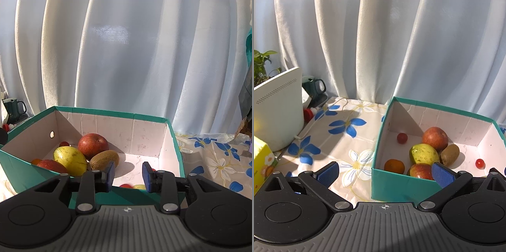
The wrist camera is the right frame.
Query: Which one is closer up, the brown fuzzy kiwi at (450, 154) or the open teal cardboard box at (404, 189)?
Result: open teal cardboard box
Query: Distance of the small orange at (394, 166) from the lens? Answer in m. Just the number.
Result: 0.268
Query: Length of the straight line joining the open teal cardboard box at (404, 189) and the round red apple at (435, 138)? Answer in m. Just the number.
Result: 0.161
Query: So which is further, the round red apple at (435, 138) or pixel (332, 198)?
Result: round red apple at (435, 138)
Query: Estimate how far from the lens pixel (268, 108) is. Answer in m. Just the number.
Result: 0.257
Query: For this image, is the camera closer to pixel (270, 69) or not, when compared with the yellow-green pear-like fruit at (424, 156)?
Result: No.
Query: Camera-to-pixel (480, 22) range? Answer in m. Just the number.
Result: 0.267
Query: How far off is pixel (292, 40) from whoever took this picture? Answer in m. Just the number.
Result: 0.381
